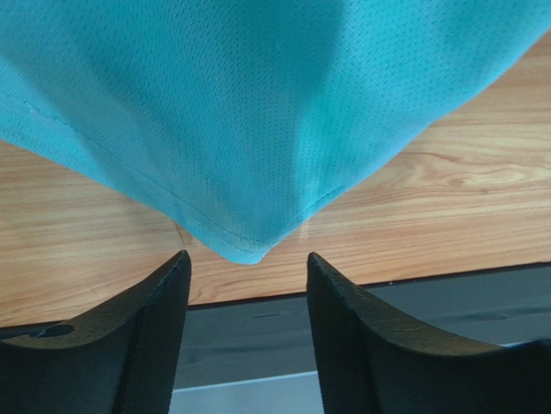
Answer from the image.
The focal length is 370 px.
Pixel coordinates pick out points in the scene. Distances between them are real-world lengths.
measured distance the spot at (449, 102) to the spot at (222, 252):
9.2 cm
farther-by the spot at (222, 252) vs the spot at (313, 175):
2.2 cm
range to the spot at (121, 156):
10.6 cm
closer to camera (the spot at (76, 18) vs the spot at (449, 102)):
the spot at (76, 18)
point-to-point distance the spot at (76, 18)–the spot at (121, 156):
4.0 cm
sensor-to-spot at (224, 73) distance:
9.0 cm
